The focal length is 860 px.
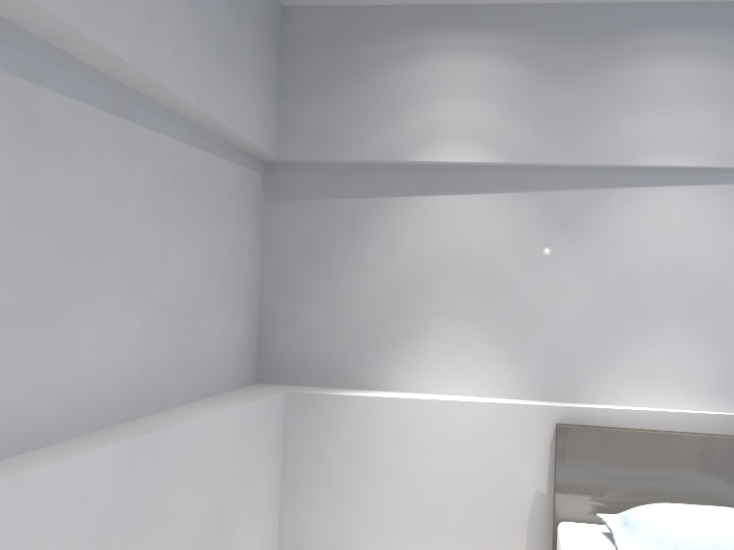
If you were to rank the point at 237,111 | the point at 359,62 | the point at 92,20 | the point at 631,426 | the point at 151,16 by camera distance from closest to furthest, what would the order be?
the point at 92,20
the point at 151,16
the point at 237,111
the point at 631,426
the point at 359,62

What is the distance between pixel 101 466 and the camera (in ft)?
7.89

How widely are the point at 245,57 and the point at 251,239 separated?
0.90 m

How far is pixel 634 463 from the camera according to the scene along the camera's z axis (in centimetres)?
372

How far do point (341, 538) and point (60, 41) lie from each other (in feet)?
8.34

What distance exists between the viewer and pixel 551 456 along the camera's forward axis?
152 inches

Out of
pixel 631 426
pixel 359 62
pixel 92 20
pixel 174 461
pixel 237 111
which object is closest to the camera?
pixel 92 20

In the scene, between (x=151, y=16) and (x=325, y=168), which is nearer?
(x=151, y=16)

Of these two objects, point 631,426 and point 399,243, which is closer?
point 631,426

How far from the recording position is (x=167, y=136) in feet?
10.2

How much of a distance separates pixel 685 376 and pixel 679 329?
0.21 m

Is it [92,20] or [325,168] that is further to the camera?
[325,168]

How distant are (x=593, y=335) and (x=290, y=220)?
1552 mm

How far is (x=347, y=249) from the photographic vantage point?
4.21 m

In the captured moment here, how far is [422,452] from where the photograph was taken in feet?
12.8

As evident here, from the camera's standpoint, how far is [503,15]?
4.03 metres

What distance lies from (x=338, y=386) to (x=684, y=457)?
5.21ft

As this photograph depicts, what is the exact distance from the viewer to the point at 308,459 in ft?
12.9

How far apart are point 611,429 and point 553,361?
423 millimetres

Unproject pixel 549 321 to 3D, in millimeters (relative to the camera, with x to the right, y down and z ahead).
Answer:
(851, 215, 4026)

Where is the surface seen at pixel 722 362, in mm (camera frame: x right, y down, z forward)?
(1596, 394, 3890)

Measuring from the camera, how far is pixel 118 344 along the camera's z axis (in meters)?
2.78

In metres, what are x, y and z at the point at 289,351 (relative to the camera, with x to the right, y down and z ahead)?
(-0.38, 0.37, 4.24)
